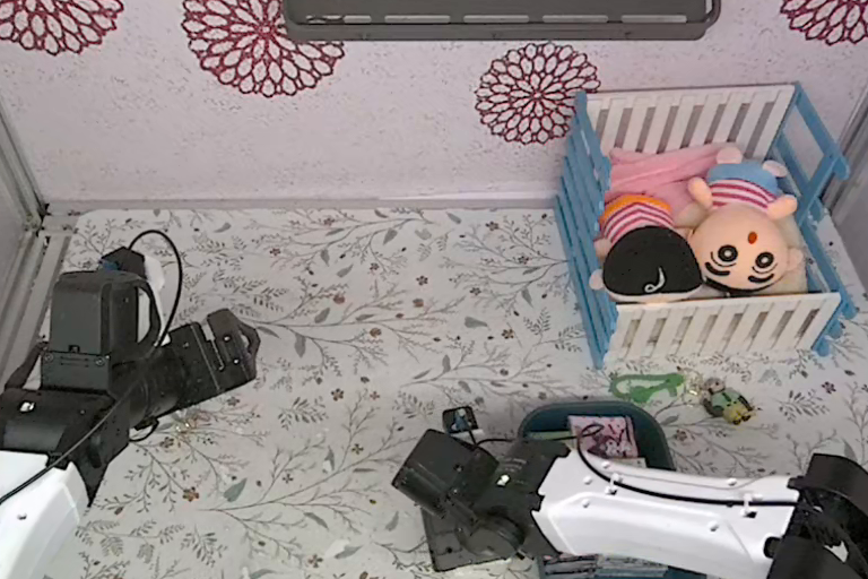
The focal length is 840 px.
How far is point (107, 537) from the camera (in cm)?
92.1
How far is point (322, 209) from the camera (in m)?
1.242
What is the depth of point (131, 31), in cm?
106.2
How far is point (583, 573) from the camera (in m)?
0.868
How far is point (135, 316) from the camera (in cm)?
62.9
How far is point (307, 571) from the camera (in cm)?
89.7
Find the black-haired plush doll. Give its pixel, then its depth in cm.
(656, 258), 100.4 cm
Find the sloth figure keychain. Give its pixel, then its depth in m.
(730, 405), 1.009 m
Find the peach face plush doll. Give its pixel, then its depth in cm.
(738, 215), 104.2 cm
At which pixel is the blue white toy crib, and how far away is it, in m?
(780, 122), 1.123 m
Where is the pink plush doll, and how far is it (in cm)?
(652, 184), 113.9 cm
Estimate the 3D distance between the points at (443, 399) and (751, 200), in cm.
45.3
